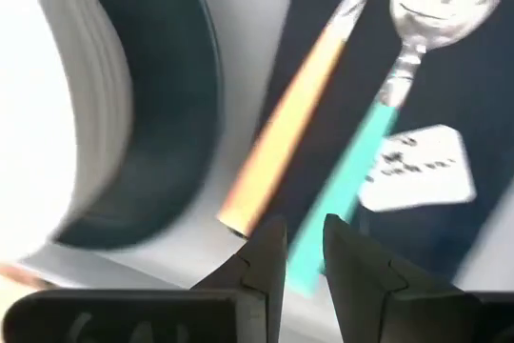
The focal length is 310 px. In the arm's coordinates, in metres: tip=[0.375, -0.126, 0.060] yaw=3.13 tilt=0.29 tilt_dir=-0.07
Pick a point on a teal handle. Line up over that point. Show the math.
Teal handle: at (349, 181)
Spot straight below the gripper: (326, 175)
Offset right in the picture ≈ 0.012 m
Offset up in the picture ≈ -0.002 m
Picture right, in the arm's axes = (cos(yaw), sin(yaw)) = (cos(3.13), sin(3.13)) = (-1.000, 0.012)
Picture up, in the arm's axes = (-sin(yaw), cos(yaw)) = (-0.012, -1.000)
Move = offset right · picture right + offset up · picture up = 0.012 · (-1.000, 0.012) + (-0.002) · (-0.012, -1.000) = (-0.012, 0.002) m
New position = tip + move = (0.375, -0.126) + (-0.012, 0.002) = (0.363, -0.124) m
Distance to move = √((-0.012)² + 0.002²) = 0.012 m
Lined up before the move (within 0.02 m)? 0.012 < 0.02, so yes
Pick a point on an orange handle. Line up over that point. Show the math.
Orange handle: at (278, 143)
Spot straight below the gripper: (326, 175)
Offset right in the picture ≈ -0.025 m
Offset up in the picture ≈ 0.015 m
Picture right, in the arm's axes = (cos(yaw), sin(yaw)) = (cos(3.13), sin(3.13)) = (-1.000, 0.012)
Picture up, in the arm's axes = (-sin(yaw), cos(yaw)) = (-0.012, -1.000)
Move = offset right · picture right + offset up · picture up = -0.025 · (-1.000, 0.012) + 0.015 · (-0.012, -1.000) = (0.025, -0.015) m
New position = tip + move = (0.375, -0.126) + (0.025, -0.015) = (0.400, -0.141) m
Distance to move = √(0.025² + (-0.015)²) = 0.029 m
Lined up before the move (within 0.02 m)? 0.029 ≥ 0.02, so no
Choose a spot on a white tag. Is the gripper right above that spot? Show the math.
White tag: at (416, 170)
Spot straight below the gripper: (326, 175)
Offset right in the picture ≈ 0.043 m
Offset up in the picture ≈ 0.005 m
Picture right, in the arm's axes = (cos(yaw), sin(yaw)) = (cos(3.13), sin(3.13)) = (-1.000, 0.012)
Picture up, in the arm's axes = (-sin(yaw), cos(yaw)) = (-0.012, -1.000)
Move = offset right · picture right + offset up · picture up = 0.043 · (-1.000, 0.012) + 0.005 · (-0.012, -1.000) = (-0.043, -0.004) m
New position = tip + move = (0.375, -0.126) + (-0.043, -0.004) = (0.332, -0.130) m
Distance to move = √((-0.043)² + (-0.004)²) = 0.043 m
Lined up (within 0.02 m)? 0.043 ≥ 0.02, so no
